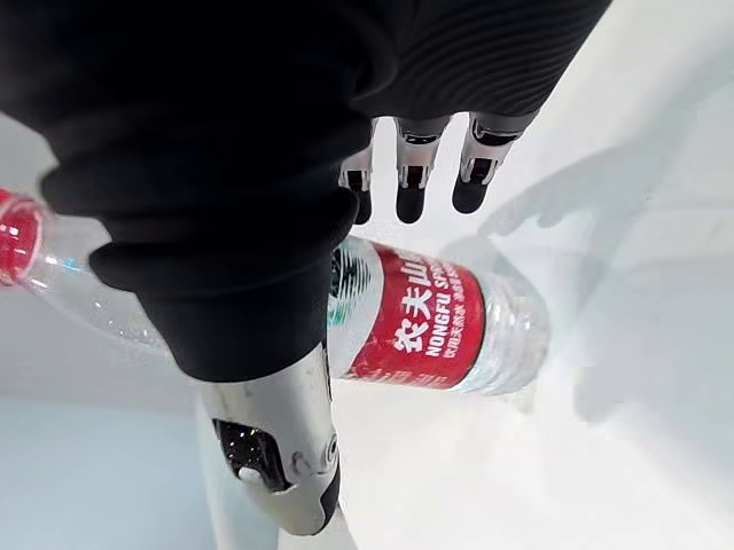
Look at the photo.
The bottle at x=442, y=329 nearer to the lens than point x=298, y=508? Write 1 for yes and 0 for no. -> 0
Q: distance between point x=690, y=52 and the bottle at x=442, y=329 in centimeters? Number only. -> 12.4
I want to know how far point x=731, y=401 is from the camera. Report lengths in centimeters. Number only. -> 9.8
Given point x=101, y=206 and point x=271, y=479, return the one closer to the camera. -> point x=101, y=206
